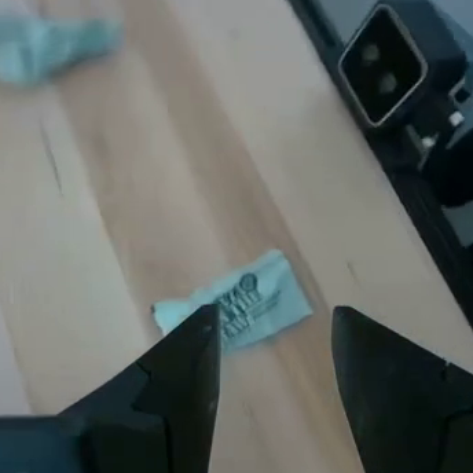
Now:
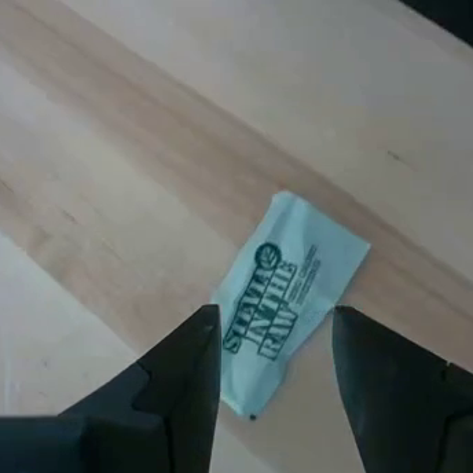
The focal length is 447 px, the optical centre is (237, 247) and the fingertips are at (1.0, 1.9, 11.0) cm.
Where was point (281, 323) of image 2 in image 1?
[235, 325]
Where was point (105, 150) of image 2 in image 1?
[181, 165]
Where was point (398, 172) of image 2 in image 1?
[347, 280]
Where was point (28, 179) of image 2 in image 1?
[121, 151]
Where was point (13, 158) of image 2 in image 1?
[119, 134]
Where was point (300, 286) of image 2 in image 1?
[259, 310]
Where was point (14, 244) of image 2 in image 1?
[89, 183]
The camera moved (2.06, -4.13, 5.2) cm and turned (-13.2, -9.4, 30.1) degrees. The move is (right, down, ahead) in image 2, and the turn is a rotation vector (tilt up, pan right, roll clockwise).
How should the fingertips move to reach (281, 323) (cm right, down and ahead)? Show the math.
In image 1: (235, 325)
Lens distortion: small
Without the rotation = (235, 325) rotated by (13.2, 9.4, -30.1) degrees = (319, 197)
Shift in y = 197 - 323 = -126 px
Pixels from centre = 197 - 247 = -50 px
Depth = (focal length × move down - pixels from centre × move ahead) / shift = (447 × (-4.13) - (-50) × 5.2) / (-126) = (-1846.11 - (-260)) / (-126) = -1586.11 / (-126) = 12.6 cm
Right of the camera = (x - centre x) × depth / focal length = (281 - 237) × 12.6 / 447 = 1.2 cm
Down from the camera = (y - centre y) × depth / focal length = (323 - 247) × 12.6 / 447 = 2.1 cm
Offset = (right, down, depth) - fingertips = (1.2, 2.1, 12.6) - (1.0, 1.9, 11.0) = (0.2, 0.2, 1.6) cm
Would the fingertips close on that exact spot? maybe
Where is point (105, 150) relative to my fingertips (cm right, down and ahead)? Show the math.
In image 1: (181, 165)
Lens distortion: small
Without the rotation = (181, 165) rotated by (13.2, 9.4, -30.1) degrees = (188, 82)
Shift in x = 188 - 105 = 83 px
Pixels from centre = 188 - 237 = -49 px
Depth = (focal length × move right - pixels from centre × move ahead) / shift = (447 × 2.06 - (-49) × 5.2) / 83 = (920.82 - (-254.8)) / 83 = 1175.62 / 83 = 14.2 cm
Right of the camera = (x - centre x) × depth / focal length = (105 - 237) × 14.2 / 447 = -4.2 cm
Down from the camera = (y - centre y) × depth / focal length = (150 - 247) × 14.2 / 447 = -3.1 cm
Offset = (right, down, depth) - fingertips = (-4.2, -3.1, 14.2) - (1.0, 1.9, 11.0) = (-5.2, -5.0, 3.2) cm
Would the fingertips close on that exact spot? no
